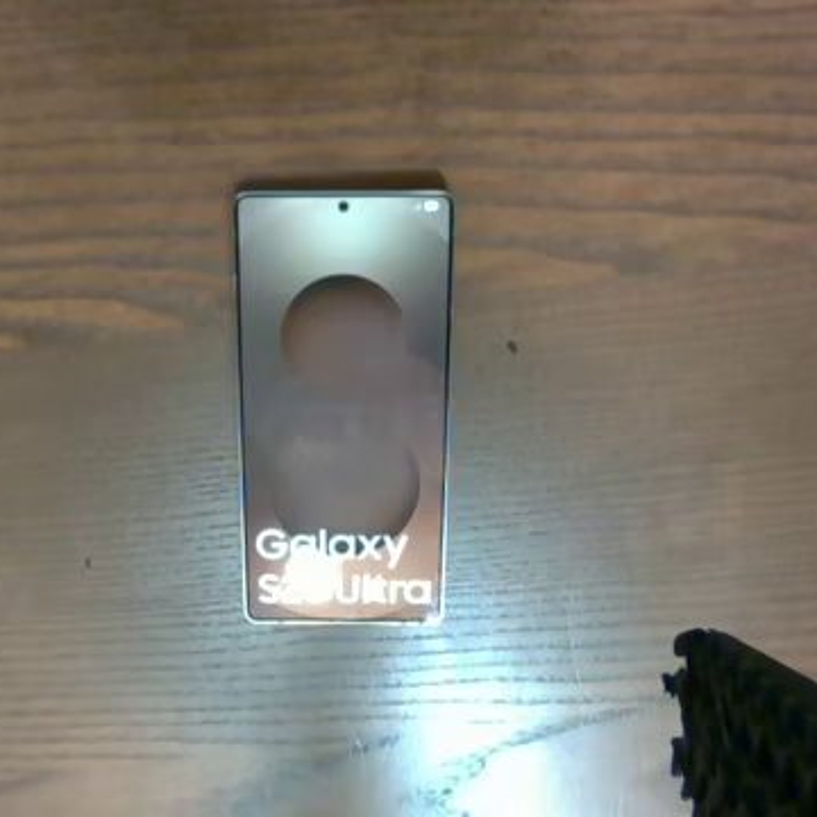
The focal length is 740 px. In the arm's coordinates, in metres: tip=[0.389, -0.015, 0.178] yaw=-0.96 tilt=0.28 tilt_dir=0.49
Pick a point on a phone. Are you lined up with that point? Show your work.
Phone: at (341, 409)
Spot straight below the gripper: (314, 413)
Offset right in the picture ≈ 0.010 m
Offset up in the picture ≈ 0.002 m
Picture right, in the arm's axes = (cos(yaw), sin(yaw)) = (cos(-0.96), sin(-0.96)) = (0.574, -0.819)
Picture up, in the arm's axes = (-sin(yaw), cos(yaw)) = (0.819, 0.574)
Move = offset right × picture right + offset up × picture up = 0.010 × (0.574, -0.819) + 0.002 × (0.819, 0.574) = (0.007, -0.007) m
Goal = tip + move = (0.389, -0.015) + (0.007, -0.007) = (0.396, -0.022) m
Distance to move = √(0.007² + (-0.007)²) = 0.010 m
Lined up (within 0.02 m)? 0.010 < 0.02, so yes
